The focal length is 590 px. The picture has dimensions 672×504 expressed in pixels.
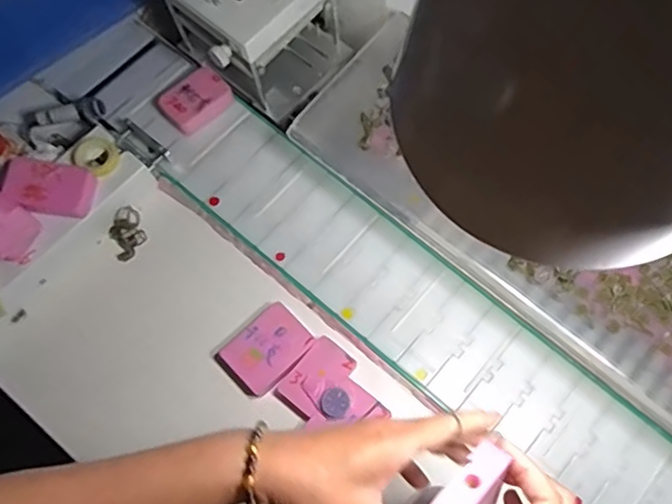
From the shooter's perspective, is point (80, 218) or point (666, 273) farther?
point (80, 218)

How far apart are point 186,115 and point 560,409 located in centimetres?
49.7

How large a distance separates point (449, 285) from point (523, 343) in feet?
0.314

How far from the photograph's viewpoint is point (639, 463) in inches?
20.30

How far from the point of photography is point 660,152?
0.163 meters

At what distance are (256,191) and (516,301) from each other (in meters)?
0.300

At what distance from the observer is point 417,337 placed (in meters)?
0.584

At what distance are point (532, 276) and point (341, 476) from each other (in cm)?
25.9

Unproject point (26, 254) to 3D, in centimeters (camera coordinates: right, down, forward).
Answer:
(-29.2, 0.5, 60.7)

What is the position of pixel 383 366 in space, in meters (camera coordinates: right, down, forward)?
(0.048, 0.114, 0.577)

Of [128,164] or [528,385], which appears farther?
[128,164]

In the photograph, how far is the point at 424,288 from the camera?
60.1 cm

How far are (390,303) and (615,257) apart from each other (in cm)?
43.5

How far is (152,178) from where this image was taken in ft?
2.139

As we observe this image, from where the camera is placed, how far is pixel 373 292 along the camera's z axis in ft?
1.974

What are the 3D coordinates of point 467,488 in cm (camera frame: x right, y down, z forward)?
(7.6, 13.7, 32.2)

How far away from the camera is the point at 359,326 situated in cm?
58.8

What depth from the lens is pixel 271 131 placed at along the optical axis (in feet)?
2.214

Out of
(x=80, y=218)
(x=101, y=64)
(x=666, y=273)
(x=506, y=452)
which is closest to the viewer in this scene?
(x=506, y=452)

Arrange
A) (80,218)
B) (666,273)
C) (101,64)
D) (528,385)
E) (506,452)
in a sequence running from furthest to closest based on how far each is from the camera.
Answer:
(101,64)
(80,218)
(528,385)
(666,273)
(506,452)

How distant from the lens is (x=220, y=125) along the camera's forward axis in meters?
0.680

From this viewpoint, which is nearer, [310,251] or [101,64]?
[310,251]

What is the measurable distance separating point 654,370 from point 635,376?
0.061ft
